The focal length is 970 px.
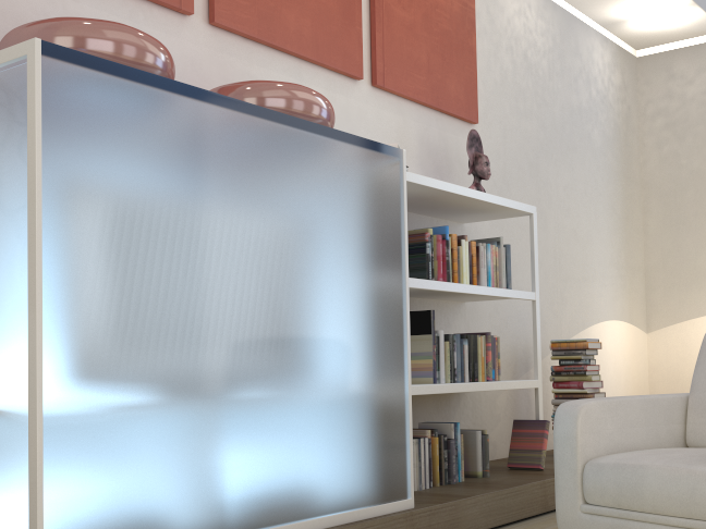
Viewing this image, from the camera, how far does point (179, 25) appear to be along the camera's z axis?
12.6 feet

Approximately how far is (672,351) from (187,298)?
557 centimetres

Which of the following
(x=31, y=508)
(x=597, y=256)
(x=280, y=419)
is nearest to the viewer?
(x=31, y=508)

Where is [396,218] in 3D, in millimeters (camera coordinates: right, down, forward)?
(166, -177, 3728)

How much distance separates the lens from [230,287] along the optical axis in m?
2.98

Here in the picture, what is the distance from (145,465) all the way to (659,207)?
233 inches

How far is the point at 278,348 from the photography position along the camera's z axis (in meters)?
3.13

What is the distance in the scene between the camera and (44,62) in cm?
251

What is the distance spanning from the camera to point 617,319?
23.5ft

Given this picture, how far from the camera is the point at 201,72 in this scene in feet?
12.9

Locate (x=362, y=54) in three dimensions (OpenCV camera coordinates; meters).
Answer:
(0.05, -1.01, 4.76)

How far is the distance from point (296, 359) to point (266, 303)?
23 centimetres

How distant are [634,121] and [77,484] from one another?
6279mm

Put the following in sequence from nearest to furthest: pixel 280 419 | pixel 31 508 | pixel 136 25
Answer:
pixel 31 508 < pixel 280 419 < pixel 136 25

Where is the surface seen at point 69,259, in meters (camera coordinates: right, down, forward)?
(-0.73, -0.01, 2.52)

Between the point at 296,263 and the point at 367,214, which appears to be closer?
the point at 296,263

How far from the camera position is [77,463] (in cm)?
247

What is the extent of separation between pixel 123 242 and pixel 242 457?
0.77 meters

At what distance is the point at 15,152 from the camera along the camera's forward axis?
8.29 feet

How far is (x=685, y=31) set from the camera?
746 centimetres

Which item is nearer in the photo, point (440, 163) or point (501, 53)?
point (440, 163)

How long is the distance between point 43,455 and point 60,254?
20.2 inches

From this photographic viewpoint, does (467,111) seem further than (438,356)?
Yes
